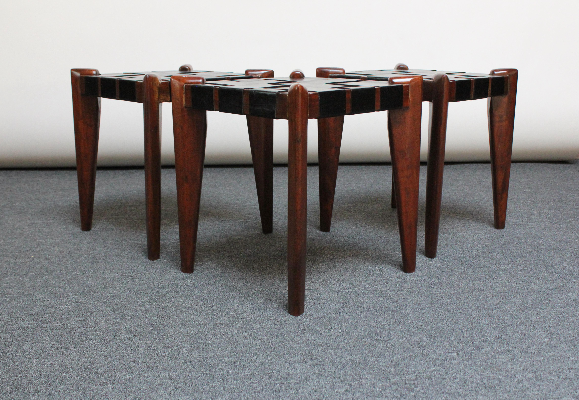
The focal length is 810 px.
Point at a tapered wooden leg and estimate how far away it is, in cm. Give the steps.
Pixel: (296, 196)
Opposite edges: (296, 316), (298, 83)
Apparent size = √((298 − 296)² + (316 − 83)²) = 233 px
Actual size ≈ 43.7 cm
Distance = focal length × actual size ÷ apparent size = 810 × 43.7 ÷ 233 = 151.9 cm
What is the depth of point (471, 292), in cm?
165.2
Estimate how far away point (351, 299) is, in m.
1.624
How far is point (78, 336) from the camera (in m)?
1.493
